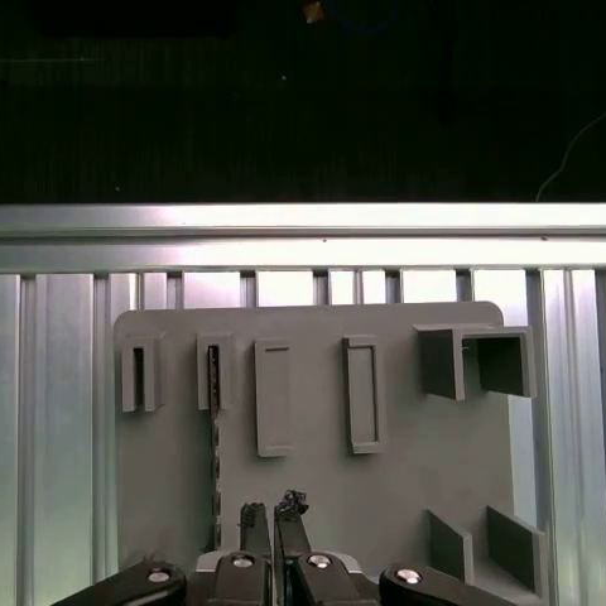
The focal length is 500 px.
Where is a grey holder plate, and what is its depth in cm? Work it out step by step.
Location: (330, 415)
Opposite edges: (119, 458), (509, 453)
Span in pixels = √((509 − 119)² + (458 − 453)²) = 390 px
True span ≈ 20.4 cm
Distance = focal length × true span / span in pixels = 500 × 20.4 / 390 = 26.2 cm
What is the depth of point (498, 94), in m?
1.096
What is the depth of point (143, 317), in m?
0.261
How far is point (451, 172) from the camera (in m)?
1.081
